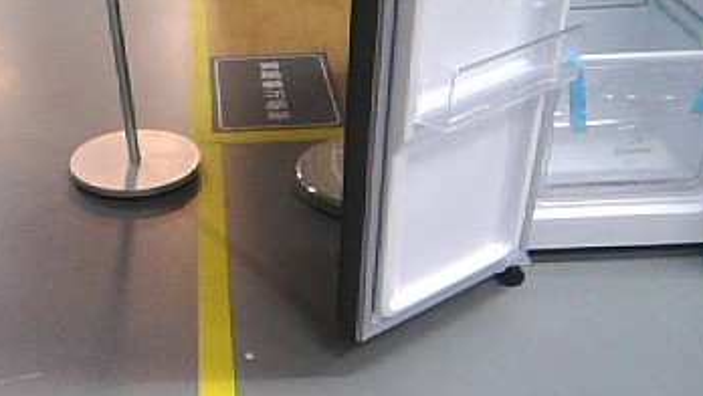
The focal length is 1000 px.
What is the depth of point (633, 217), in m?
1.721
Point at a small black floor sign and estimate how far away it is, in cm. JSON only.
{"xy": [261, 89], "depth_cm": 242.8}
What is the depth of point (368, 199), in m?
1.357
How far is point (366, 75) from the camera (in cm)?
127.0
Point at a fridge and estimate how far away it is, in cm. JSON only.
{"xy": [643, 5], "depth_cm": 187.7}
